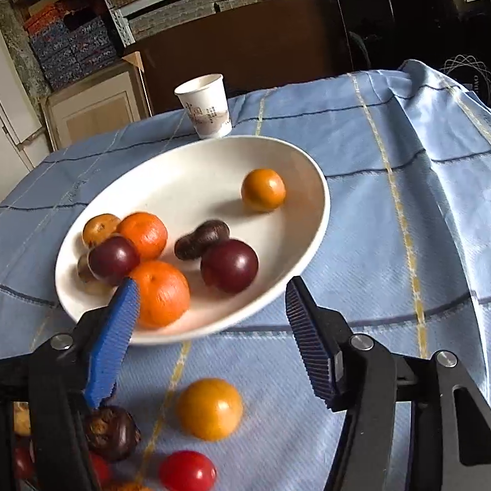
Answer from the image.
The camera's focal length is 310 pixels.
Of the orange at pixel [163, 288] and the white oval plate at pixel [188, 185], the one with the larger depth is the white oval plate.
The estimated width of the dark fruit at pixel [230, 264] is 4 centimeters.
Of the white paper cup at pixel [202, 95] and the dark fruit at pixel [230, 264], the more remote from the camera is the white paper cup.
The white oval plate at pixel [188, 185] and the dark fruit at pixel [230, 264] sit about 17 centimeters from each other.
